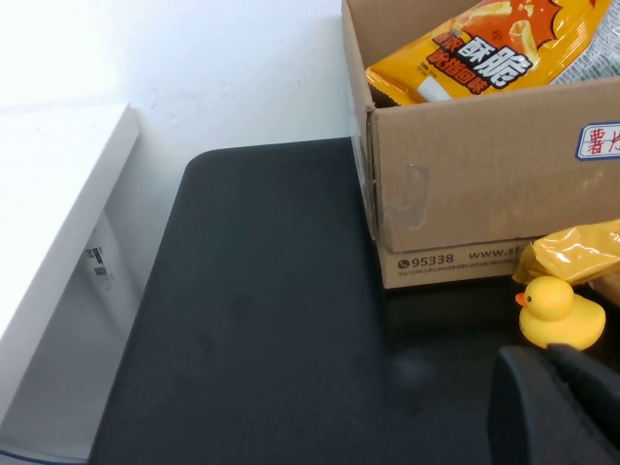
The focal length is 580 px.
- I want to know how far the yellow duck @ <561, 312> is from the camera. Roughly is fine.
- Approximately 15 in
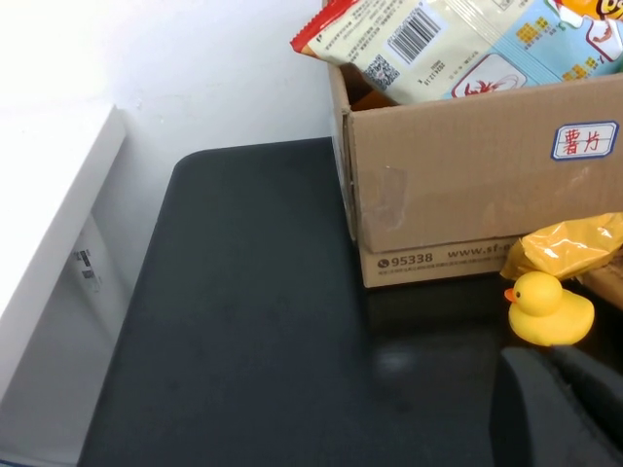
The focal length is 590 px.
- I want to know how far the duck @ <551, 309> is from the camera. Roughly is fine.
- Approximately 15 in
